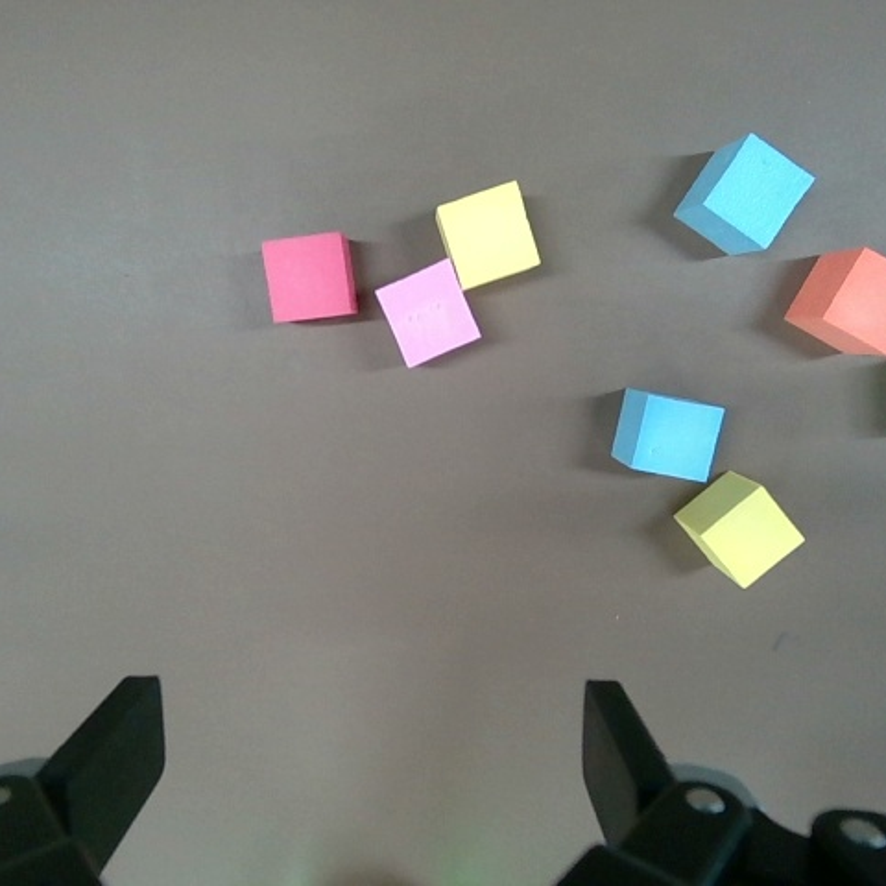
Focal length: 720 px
Input: I need to point straight at the pink block at (425,305). How much left/right, how much up/down? Round it. Say it as you would aloud.
Output: Two centimetres to the right, fourteen centimetres up
Input: What is the projected distance from the fingertips to the pink block at (425,305) along the approach direction? Round it. Say it as you would aloud.
Output: Thirty-eight centimetres
